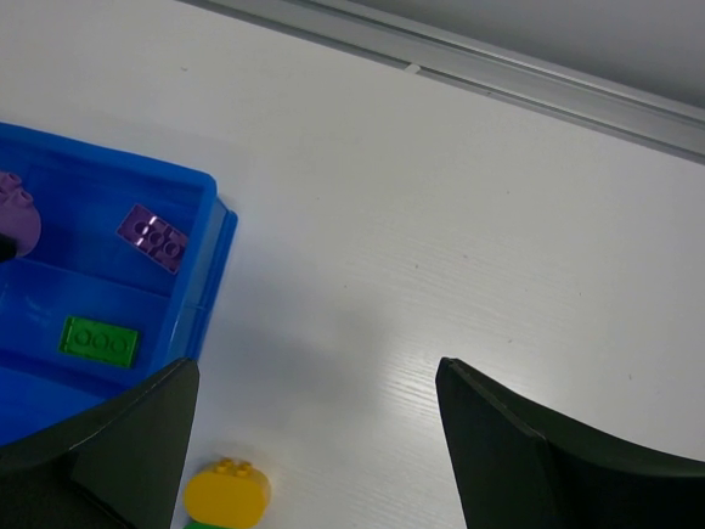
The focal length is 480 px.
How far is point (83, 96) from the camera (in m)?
0.43
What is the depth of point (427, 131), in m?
0.41
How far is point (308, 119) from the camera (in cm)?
41.9
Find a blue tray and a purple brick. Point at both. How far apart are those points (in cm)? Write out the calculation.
Blue tray: at (4, 383), depth ≈ 40.4 cm
Purple brick: at (150, 234), depth ≈ 39.2 cm
Offset across the image ≈ 18.1 cm
Depth offset = 40.4 - 39.2 = 1.2 cm
Straight-line distance = √(offset across the image² + depth offset²) = √(18.1² + 1.2²) = 18.1 cm
